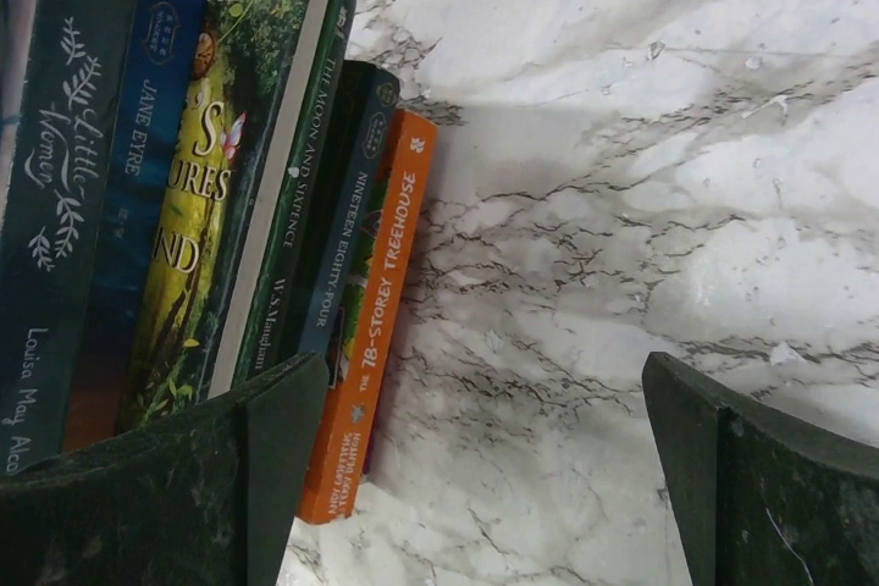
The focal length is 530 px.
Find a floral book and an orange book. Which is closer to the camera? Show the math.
Floral book: pixel (54, 39), depth: about 13.2 cm
Orange book: pixel (344, 430), depth: about 24.6 cm
Compare the depths: 13.2 < 24.6
Closer: floral book
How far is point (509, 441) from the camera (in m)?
0.240
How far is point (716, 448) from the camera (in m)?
0.097
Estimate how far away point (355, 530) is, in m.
0.291
